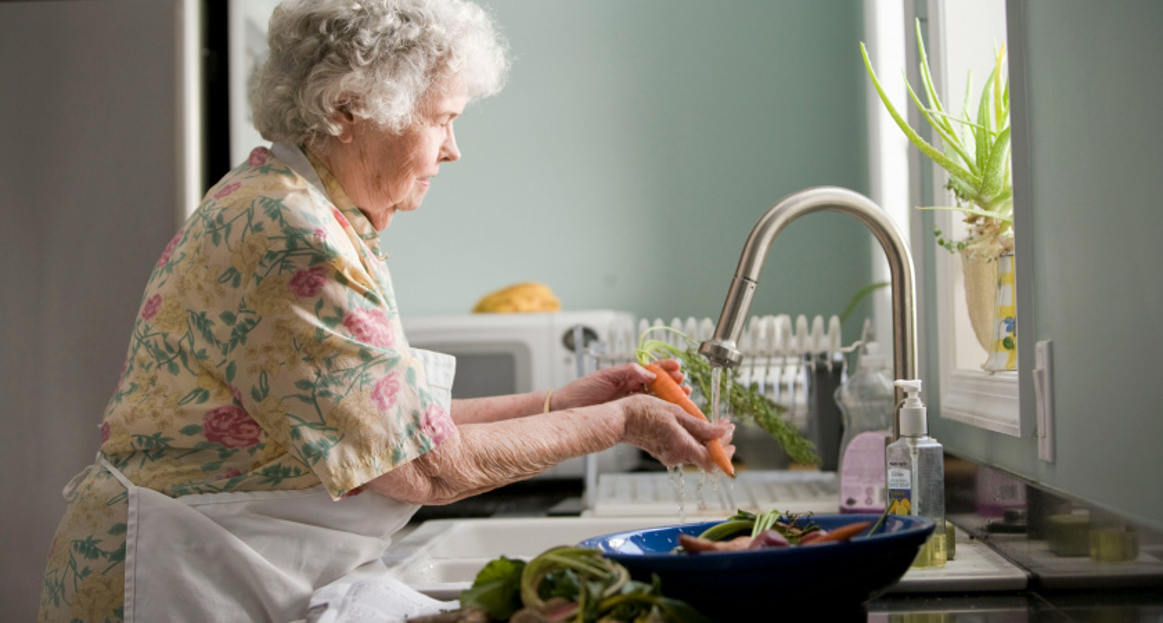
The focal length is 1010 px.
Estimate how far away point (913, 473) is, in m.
1.044
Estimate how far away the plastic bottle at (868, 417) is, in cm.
153.5
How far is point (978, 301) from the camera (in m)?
1.369
